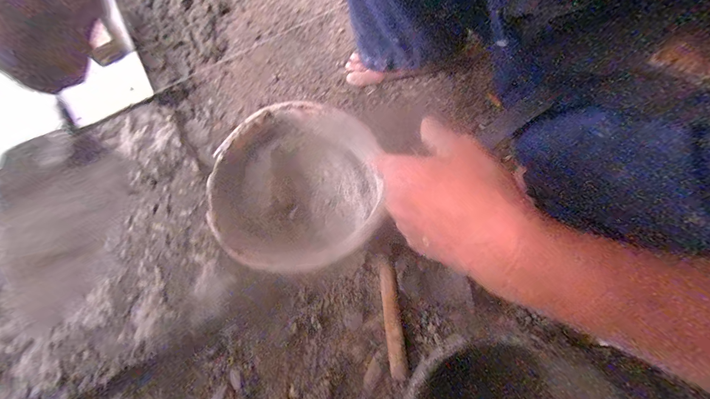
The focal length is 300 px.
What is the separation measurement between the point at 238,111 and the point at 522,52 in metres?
0.500

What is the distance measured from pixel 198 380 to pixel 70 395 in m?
0.176

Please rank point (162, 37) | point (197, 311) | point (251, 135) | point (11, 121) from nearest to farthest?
1. point (251, 135)
2. point (197, 311)
3. point (162, 37)
4. point (11, 121)

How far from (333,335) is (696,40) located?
0.552 meters

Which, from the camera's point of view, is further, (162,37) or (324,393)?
(162,37)

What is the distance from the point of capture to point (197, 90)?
0.609 m

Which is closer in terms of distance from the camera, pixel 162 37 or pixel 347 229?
pixel 347 229

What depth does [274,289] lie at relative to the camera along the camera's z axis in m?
0.514

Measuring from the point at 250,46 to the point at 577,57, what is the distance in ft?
1.909

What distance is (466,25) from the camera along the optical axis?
1.231 feet

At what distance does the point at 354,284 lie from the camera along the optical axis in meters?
0.528

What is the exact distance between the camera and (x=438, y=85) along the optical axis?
582 mm

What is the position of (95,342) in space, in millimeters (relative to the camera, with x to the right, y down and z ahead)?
(-406, 223, 465)

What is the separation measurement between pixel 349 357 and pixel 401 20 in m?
0.524

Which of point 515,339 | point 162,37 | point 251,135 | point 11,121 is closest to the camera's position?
point 515,339

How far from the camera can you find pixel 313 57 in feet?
2.067

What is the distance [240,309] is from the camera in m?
0.500

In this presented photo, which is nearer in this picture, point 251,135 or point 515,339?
point 515,339

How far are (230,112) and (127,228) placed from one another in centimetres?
27.7

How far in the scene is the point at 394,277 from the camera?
1.692 feet

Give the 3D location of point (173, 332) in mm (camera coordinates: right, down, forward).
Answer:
(-287, 211, 471)

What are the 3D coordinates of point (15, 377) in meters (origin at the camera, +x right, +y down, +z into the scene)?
(-0.518, 0.272, 0.454)

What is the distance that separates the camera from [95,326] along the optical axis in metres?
0.472
